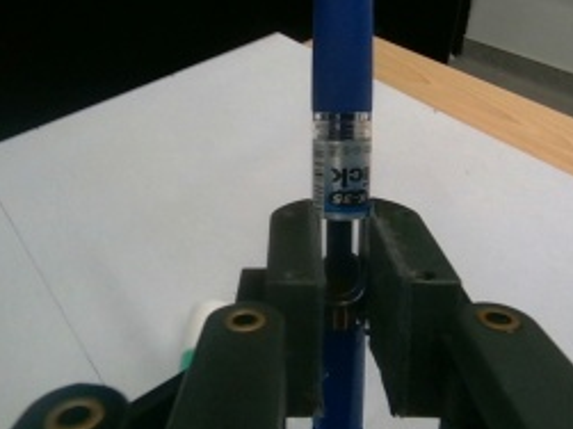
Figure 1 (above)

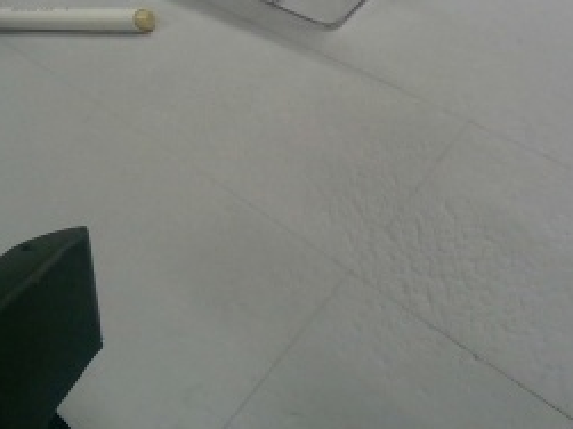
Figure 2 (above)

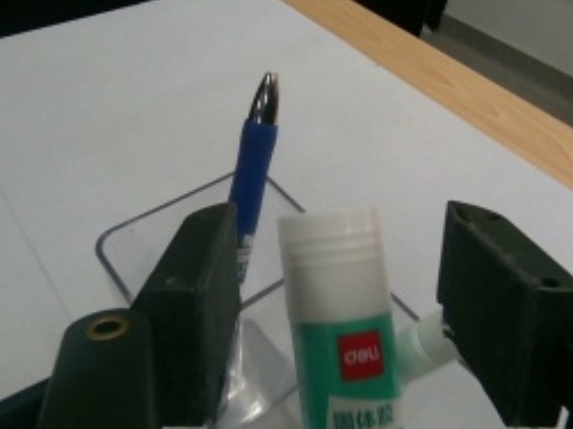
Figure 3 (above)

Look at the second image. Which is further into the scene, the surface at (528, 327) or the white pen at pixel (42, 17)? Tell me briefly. The white pen at pixel (42, 17) is deeper.
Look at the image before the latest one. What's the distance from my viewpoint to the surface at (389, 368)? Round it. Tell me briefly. About 17 cm from the camera.
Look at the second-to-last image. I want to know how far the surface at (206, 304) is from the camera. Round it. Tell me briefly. It's about 20 cm away.
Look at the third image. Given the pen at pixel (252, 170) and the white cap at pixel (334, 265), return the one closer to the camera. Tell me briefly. Going with the white cap.
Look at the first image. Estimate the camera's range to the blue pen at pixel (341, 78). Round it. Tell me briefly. Depth: 8 cm.
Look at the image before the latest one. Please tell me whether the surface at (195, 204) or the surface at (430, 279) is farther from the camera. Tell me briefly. The surface at (195, 204) is deeper.
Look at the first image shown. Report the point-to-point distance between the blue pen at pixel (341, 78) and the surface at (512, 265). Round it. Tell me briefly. That's roughly 22 cm.
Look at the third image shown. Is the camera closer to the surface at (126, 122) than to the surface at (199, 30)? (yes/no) Yes
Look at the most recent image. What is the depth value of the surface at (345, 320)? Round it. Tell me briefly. It's about 11 cm away.
